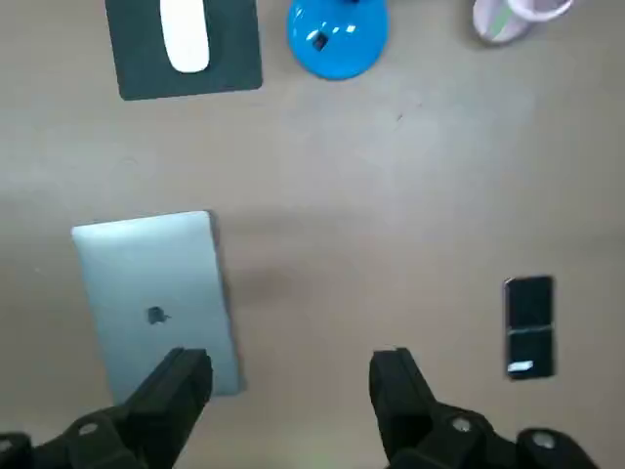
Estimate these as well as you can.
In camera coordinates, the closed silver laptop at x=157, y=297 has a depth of 0.59 metres.
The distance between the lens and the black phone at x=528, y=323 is 0.59 metres.
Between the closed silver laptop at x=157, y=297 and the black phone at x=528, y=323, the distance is 0.58 metres.
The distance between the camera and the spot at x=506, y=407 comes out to 0.62 metres.
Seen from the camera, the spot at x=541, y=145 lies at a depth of 0.54 metres.
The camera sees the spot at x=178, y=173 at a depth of 0.56 metres.
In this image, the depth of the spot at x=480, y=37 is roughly 0.52 metres.
